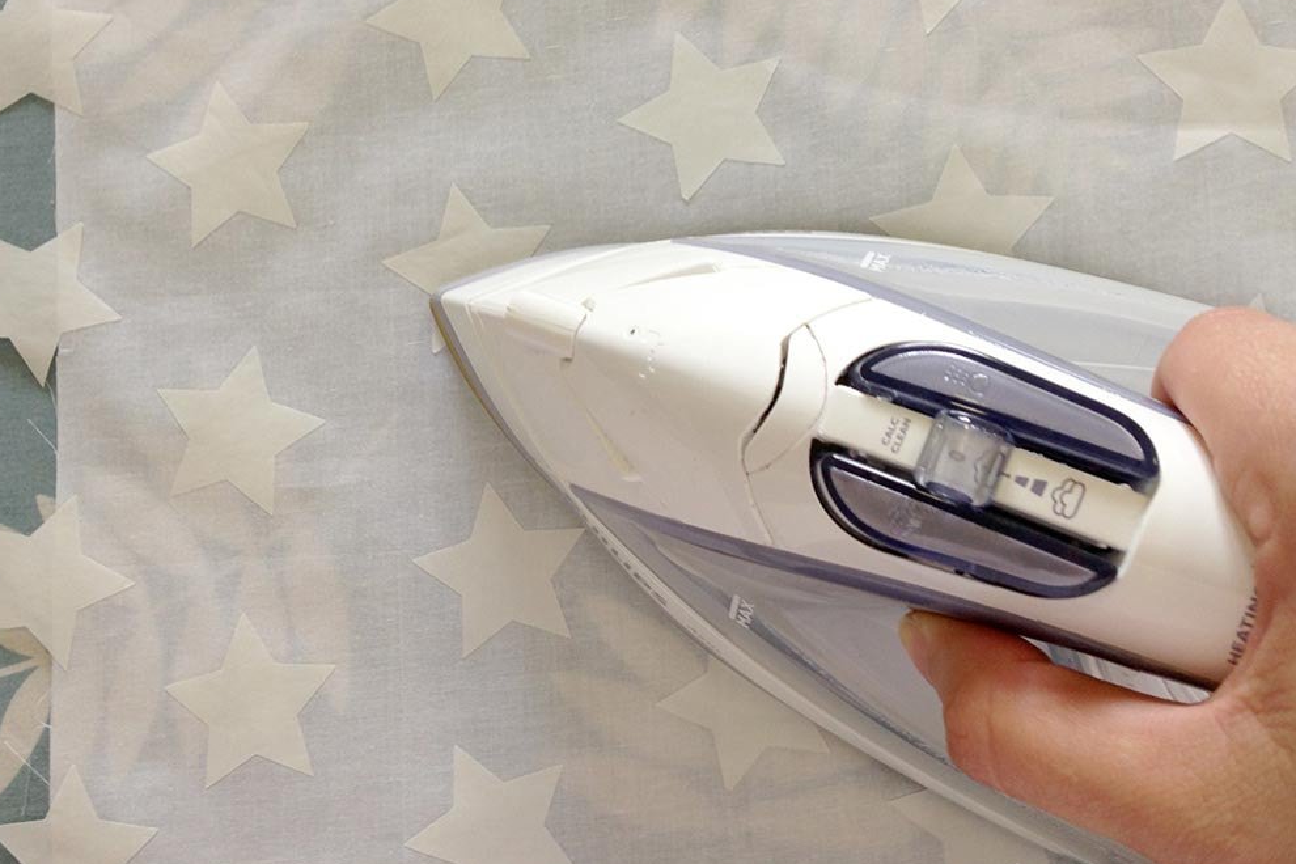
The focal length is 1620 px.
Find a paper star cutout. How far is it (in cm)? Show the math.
Location: (1232, 84)
Endpoints: (1139, 62), (1284, 94)
Size in the image = sqrt((1284 - 1139)^2 + (94 - 62)^2) = 148 px
Physical size: about 3.9 cm
Distance = focal length * physical size / size in the image = 1620 * 3.9 / 148 = 42.7 cm
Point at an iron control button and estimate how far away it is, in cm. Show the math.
Location: (1009, 406)
Endpoints: (862, 359), (1153, 456)
Size in the image = sqrt((1153 - 862)^2 + (456 - 359)^2) = 307 px
Physical size: about 6.4 cm
Distance = focal length * physical size / size in the image = 1620 * 6.4 / 307 = 33.8 cm
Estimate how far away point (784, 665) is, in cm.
41.2
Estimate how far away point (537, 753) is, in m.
0.43
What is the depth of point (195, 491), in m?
0.44
